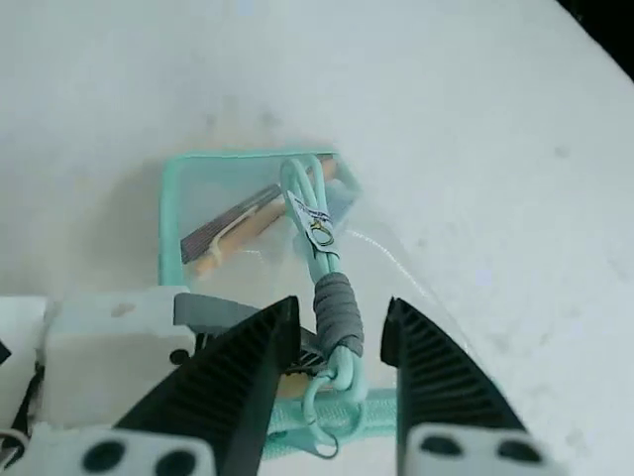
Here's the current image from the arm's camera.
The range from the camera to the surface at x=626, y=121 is 40.7cm.
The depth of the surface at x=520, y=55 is 41.0cm.
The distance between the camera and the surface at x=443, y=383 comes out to 9.5cm.
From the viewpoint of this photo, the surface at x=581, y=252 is 37.5cm away.
